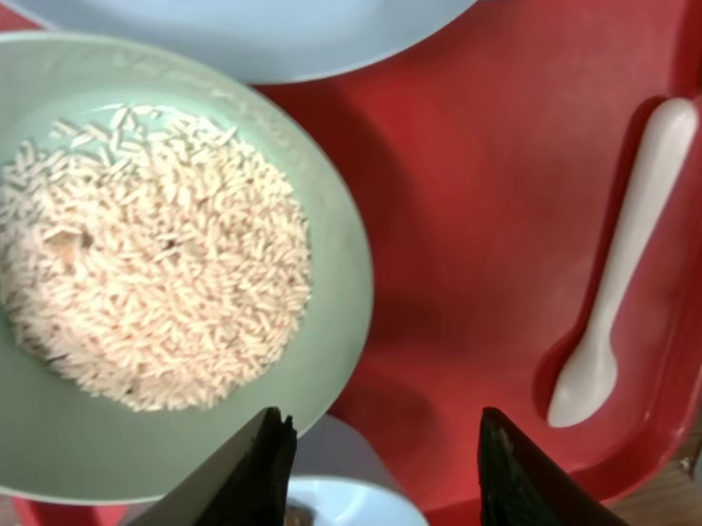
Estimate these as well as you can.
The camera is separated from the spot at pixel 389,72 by 15 centimetres.
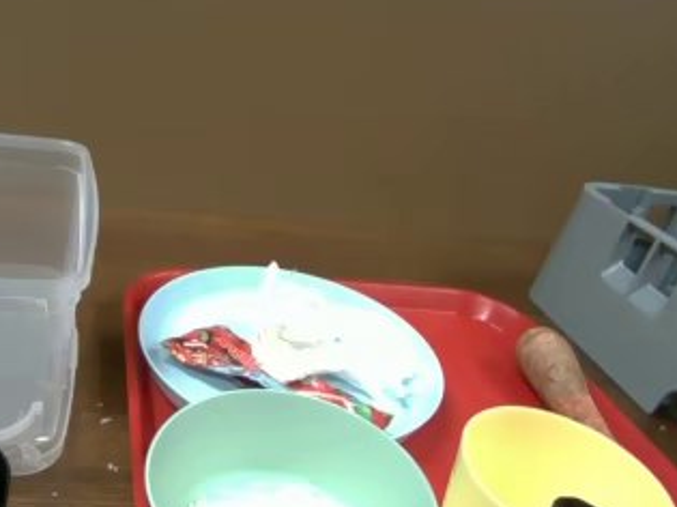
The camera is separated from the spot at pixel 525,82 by 65 centimetres.
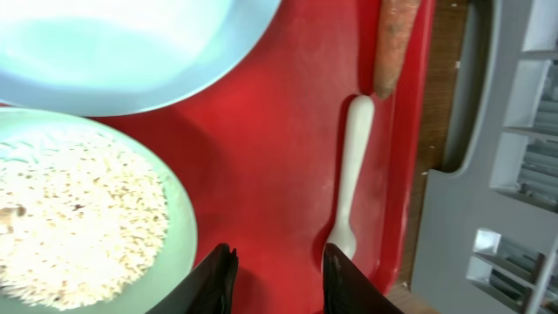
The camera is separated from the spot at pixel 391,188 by 25 centimetres.
